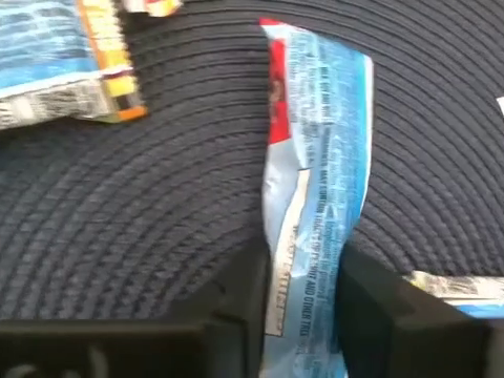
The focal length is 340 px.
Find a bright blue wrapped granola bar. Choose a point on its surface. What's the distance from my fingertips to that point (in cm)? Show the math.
Where the fingertips would meet: at (292, 248), depth ≈ 10.9 cm
Bright blue wrapped granola bar: at (314, 179), depth ≈ 9.8 cm
Forward = object depth - fingertip depth = 9.8 - 10.9 = -1.1 cm
Right of the fingertips ≈ 0.5 cm
Down from the fingertips ≈ -2.2 cm
Distance = sqrt(forward^2 + right^2 + down^2) = sqrt((-1.1)^2 + 0.5^2 + (-2.2)^2) = 2.5 cm
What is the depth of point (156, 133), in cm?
11.7
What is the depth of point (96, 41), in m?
0.104
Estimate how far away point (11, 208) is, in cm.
10.6
